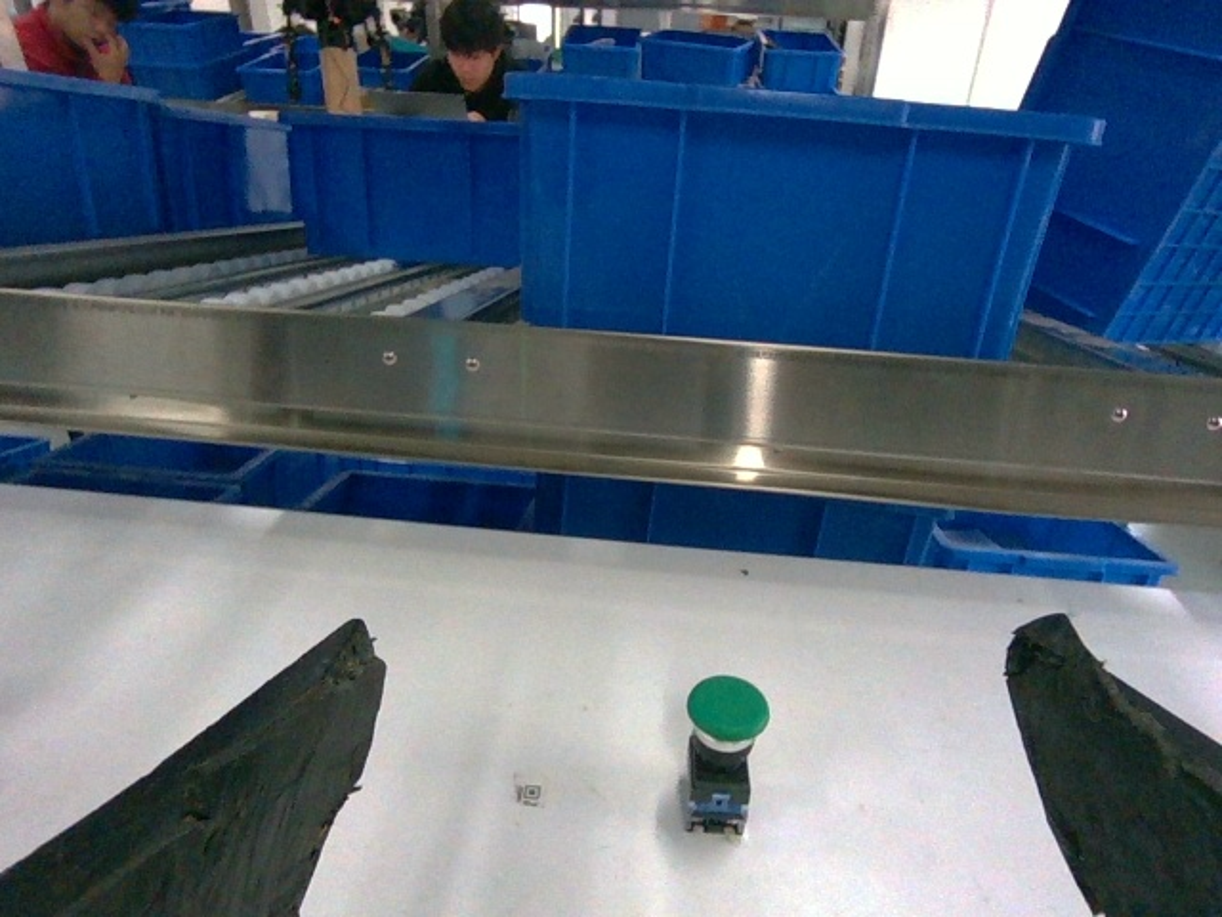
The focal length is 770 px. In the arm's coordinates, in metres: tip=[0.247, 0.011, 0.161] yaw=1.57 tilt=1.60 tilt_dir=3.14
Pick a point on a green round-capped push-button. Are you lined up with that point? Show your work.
Green round-capped push-button: pixel (724, 749)
Going straight down, the gripper lands: below the picture
Gap right in the picture ~ 0.038 m
Gap up in the picture ~ 0.173 m
Picture right, in the arm's axes = (cos(yaw), sin(yaw)) = (cos(1.57), sin(1.57)) = (0.001, 1.000)
Picture up, in the arm's axes = (-sin(yaw), cos(yaw)) = (-1.000, 0.001)
Move = gap right * picture right + gap up * picture up = 0.038 * (0.001, 1.000) + 0.173 * (-1.000, 0.001) = (-0.173, 0.038) m
Goal = tip + move = (0.247, 0.011) + (-0.173, 0.038) = (0.074, 0.049) m
Distance to move = sqrt((-0.173)**2 + 0.038**2) = 0.177 m
Lined up (within 0.02 m)? 0.177 >= 0.02, so no
